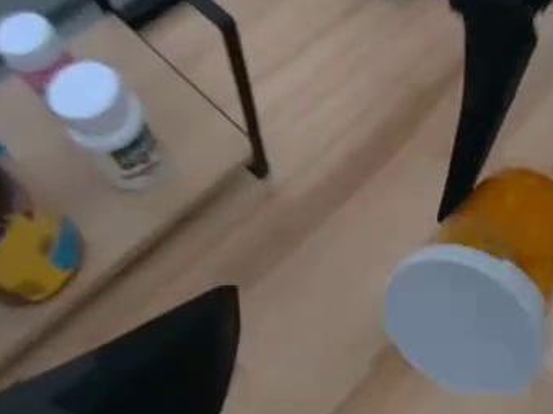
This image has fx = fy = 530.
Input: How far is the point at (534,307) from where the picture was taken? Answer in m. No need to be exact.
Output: The estimated depth of the point at (534,307) from the camera is 0.12 m.
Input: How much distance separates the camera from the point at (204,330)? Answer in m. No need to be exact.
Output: Relative to the camera, the point at (204,330) sits at a depth of 0.09 m.
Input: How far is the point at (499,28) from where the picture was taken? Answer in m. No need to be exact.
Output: The depth of the point at (499,28) is 0.14 m.
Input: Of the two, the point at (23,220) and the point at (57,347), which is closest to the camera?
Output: Of the point at (23,220) and the point at (57,347), the shallower in depth is the point at (23,220).
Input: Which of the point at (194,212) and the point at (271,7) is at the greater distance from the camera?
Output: Out of the point at (194,212) and the point at (271,7), the one further from the camera is the point at (271,7).
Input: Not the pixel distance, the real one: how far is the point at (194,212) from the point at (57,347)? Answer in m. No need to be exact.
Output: The point at (194,212) and the point at (57,347) are 0.14 m apart.
